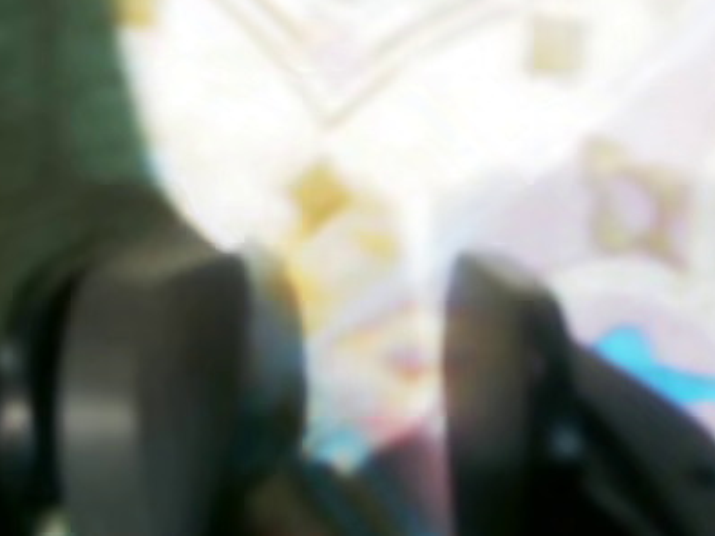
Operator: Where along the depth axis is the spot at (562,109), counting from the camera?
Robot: roughly 12.6cm
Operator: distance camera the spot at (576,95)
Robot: roughly 12.6cm
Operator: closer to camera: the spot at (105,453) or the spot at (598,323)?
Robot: the spot at (105,453)
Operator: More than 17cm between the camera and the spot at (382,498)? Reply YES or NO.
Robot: NO
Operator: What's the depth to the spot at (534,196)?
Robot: roughly 12.7cm
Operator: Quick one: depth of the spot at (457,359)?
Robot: roughly 10.8cm
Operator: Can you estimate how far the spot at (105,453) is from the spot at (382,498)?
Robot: roughly 5.4cm
